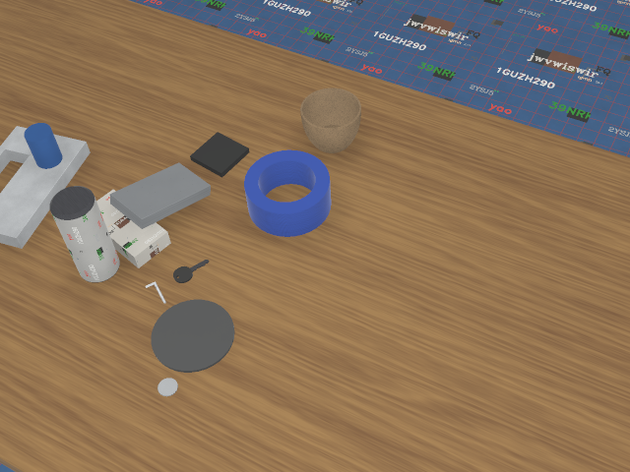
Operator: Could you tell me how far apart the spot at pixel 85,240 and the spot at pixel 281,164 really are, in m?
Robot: roughly 0.283 metres
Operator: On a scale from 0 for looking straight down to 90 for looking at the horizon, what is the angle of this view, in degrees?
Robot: roughly 39°
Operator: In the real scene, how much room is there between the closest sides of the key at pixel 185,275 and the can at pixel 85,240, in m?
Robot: roughly 0.073 metres
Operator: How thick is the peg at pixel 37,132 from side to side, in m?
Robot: roughly 0.037 metres
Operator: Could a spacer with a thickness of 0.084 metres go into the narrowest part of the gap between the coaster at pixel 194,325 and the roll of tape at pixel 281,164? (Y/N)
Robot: Y
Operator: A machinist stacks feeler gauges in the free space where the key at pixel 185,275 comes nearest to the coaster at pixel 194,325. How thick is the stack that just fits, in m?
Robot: roughly 0.031 metres
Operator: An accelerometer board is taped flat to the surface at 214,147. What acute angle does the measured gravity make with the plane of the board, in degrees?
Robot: roughly 90°
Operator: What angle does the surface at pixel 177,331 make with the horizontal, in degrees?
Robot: roughly 0°
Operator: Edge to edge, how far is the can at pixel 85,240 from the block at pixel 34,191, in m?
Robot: roughly 0.091 metres
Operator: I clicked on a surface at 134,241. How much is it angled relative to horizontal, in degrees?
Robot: roughly 0°
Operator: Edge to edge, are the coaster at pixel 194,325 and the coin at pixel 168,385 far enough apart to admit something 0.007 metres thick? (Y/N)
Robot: Y
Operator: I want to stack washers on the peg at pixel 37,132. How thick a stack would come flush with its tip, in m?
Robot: roughly 0.054 metres
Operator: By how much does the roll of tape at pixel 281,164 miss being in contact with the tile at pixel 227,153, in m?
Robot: roughly 0.053 metres
